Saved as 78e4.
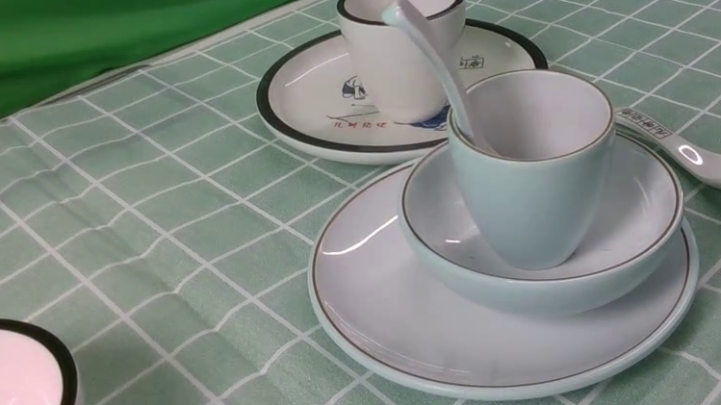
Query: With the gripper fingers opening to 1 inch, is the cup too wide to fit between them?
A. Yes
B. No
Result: A.
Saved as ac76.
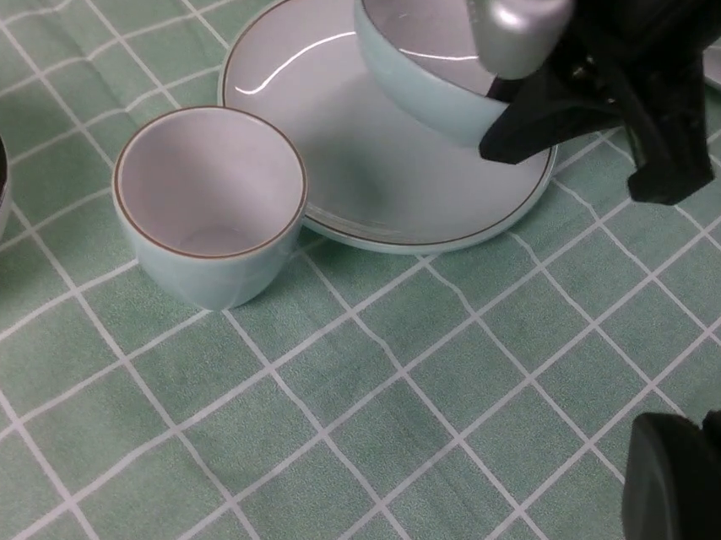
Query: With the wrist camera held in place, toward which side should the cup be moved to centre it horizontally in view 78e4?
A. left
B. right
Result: A.
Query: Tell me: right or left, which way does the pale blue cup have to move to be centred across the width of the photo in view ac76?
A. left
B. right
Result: B.
